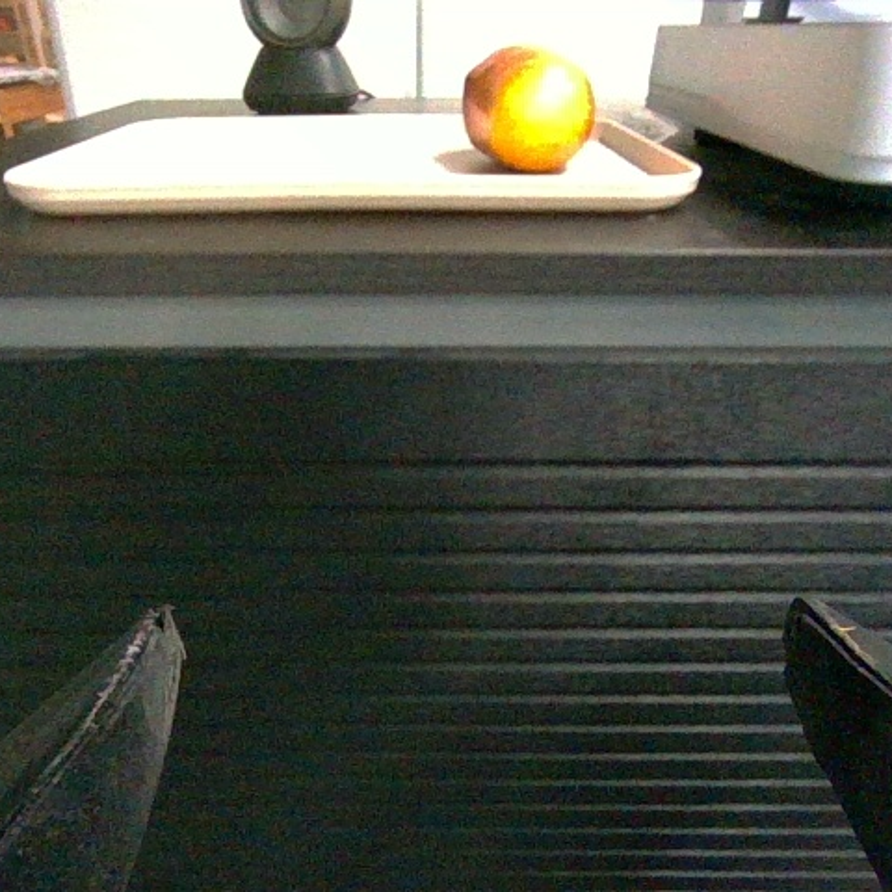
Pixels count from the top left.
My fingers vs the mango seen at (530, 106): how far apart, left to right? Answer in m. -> right by 0.049
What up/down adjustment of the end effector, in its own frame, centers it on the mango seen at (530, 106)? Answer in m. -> up by 0.035
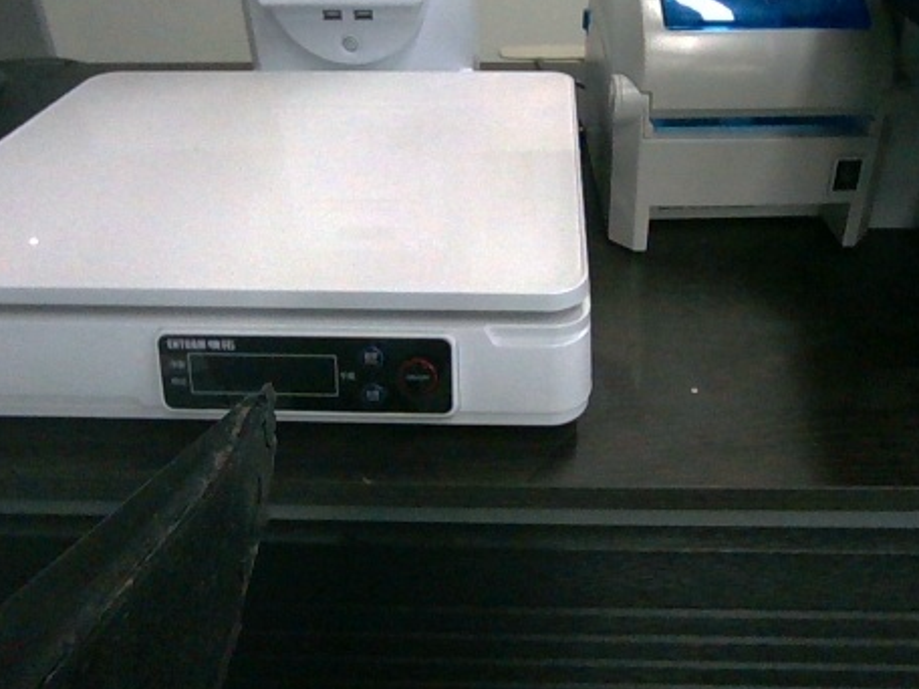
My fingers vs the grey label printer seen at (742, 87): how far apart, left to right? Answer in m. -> right by 0.115
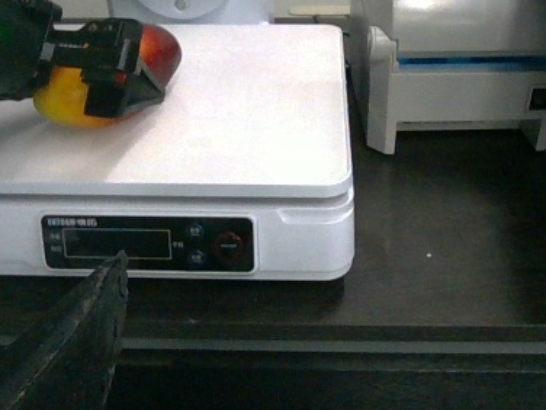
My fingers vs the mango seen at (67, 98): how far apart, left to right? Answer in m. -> left by 0.163
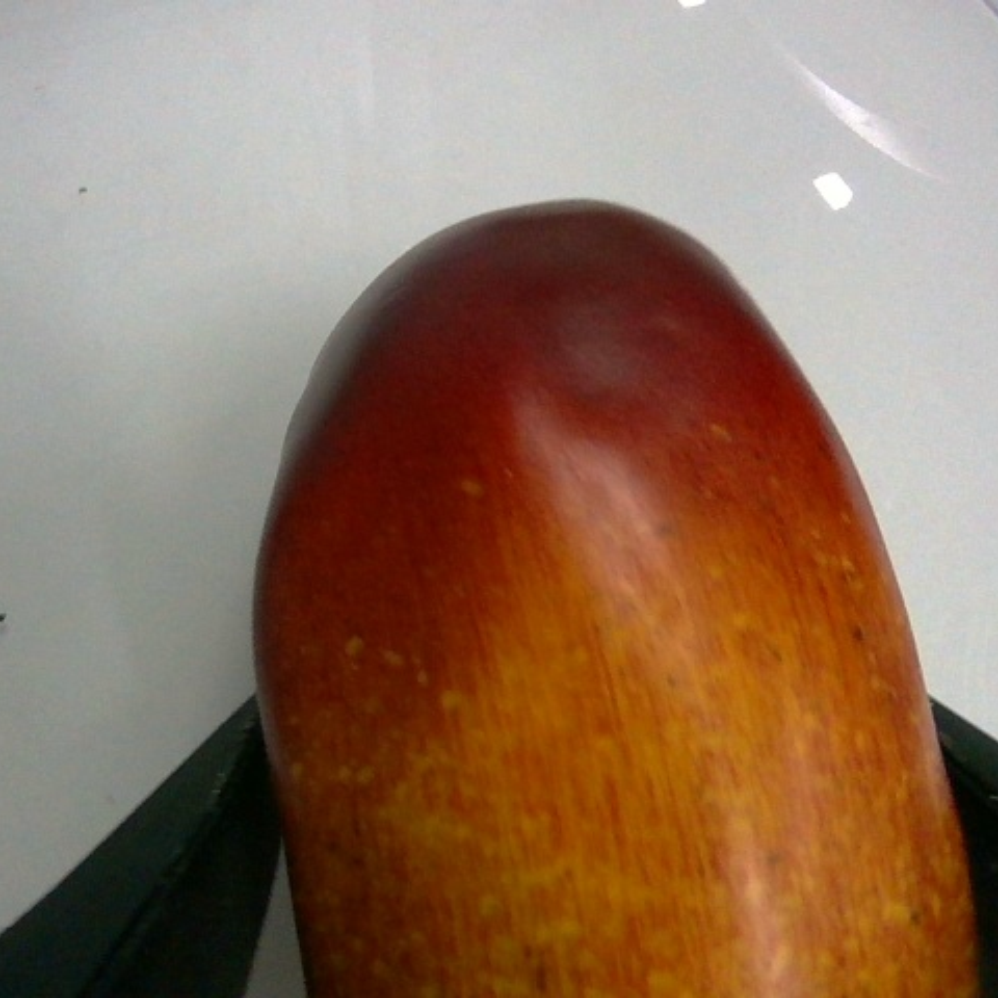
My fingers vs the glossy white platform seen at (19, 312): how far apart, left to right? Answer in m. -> left by 0.081
